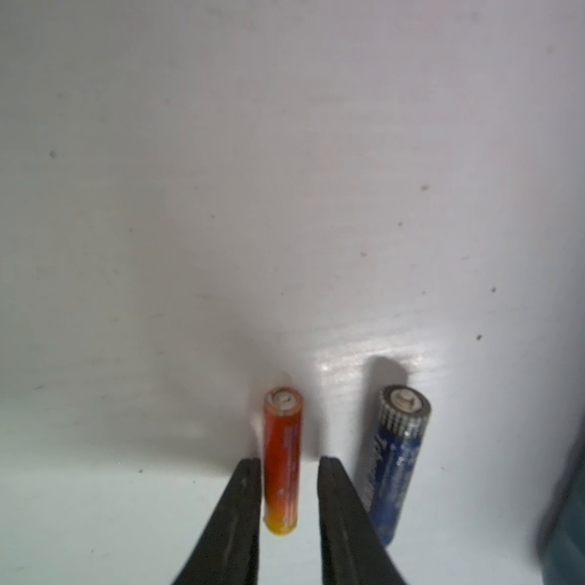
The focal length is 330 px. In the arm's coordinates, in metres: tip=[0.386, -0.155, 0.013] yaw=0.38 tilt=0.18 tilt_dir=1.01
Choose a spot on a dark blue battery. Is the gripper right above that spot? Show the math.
Dark blue battery: pixel (397, 456)
Where the gripper would land: (294, 474)
Gap right in the image ≈ 0.027 m
Gap up in the image ≈ 0.011 m
Image right, in the arm's axes = (cos(yaw), sin(yaw)) = (cos(0.38), sin(0.38)) = (0.929, 0.371)
Image up, in the arm's axes = (-sin(yaw), cos(yaw)) = (-0.371, 0.929)
Move = gap right × image right + gap up × image up = 0.027 × (0.929, 0.371) + 0.011 × (-0.371, 0.929) = (0.021, 0.020) m
Target = tip + move = (0.386, -0.155) + (0.021, 0.020) = (0.407, -0.135) m
Length of the move = √(0.021² + 0.020²) = 0.029 m
Lined up (within 0.02 m)? 0.029 ≥ 0.02, so no
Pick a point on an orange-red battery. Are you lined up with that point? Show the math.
Orange-red battery: pixel (282, 456)
Where the gripper would land: (294, 474)
Gap right in the image ≈ -0.003 m
Gap up in the image ≈ 0.012 m
Image right, in the arm's axes = (cos(yaw), sin(yaw)) = (cos(0.38), sin(0.38)) = (0.929, 0.371)
Image up, in the arm's axes = (-sin(yaw), cos(yaw)) = (-0.371, 0.929)
Move = gap right × image right + gap up × image up = -0.003 × (0.929, 0.371) + 0.012 × (-0.371, 0.929) = (-0.007, 0.010) m
Target = tip + move = (0.386, -0.155) + (-0.007, 0.010) = (0.379, -0.145) m
Length of the move = √((-0.007)² + 0.010²) = 0.012 m
Lined up (within 0.02 m)? 0.012 < 0.02, so yes
